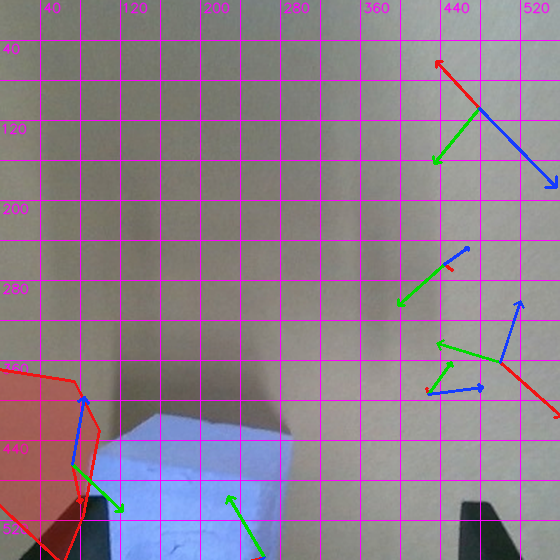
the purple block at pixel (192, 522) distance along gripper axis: 3.2 cm
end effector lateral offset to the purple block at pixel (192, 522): 3.3 cm left
